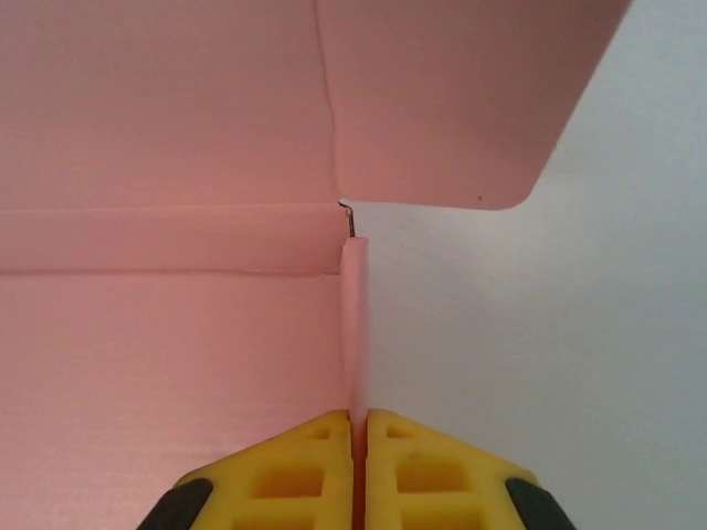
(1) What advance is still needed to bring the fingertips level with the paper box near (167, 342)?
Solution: ~40 millimeters
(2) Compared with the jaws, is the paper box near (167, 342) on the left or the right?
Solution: left
